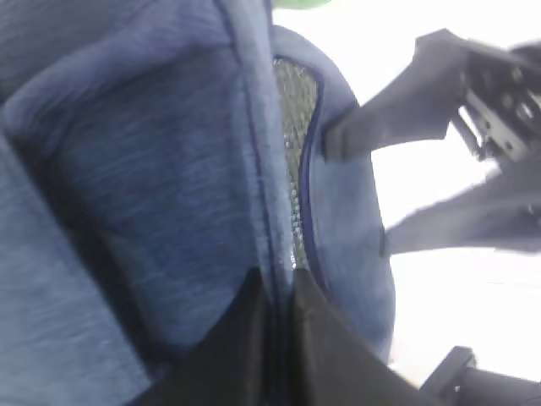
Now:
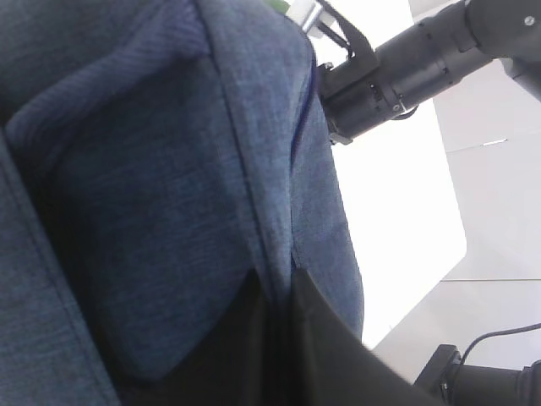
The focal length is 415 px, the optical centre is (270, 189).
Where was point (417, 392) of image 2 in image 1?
on the gripper
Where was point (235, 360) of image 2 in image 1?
on the gripper
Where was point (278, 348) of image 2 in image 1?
on the gripper
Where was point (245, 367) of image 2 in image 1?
on the gripper
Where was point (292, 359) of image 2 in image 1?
on the gripper
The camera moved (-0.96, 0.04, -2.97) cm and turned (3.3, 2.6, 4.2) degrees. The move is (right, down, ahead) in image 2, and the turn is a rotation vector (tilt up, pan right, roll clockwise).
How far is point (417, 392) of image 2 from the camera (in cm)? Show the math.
In image 1: it moves with the camera, so can't triangulate
Estimated depth ≈ 6.4 cm
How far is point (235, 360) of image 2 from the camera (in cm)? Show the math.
In image 1: it moves with the camera, so can't triangulate
Estimated depth ≈ 7.3 cm
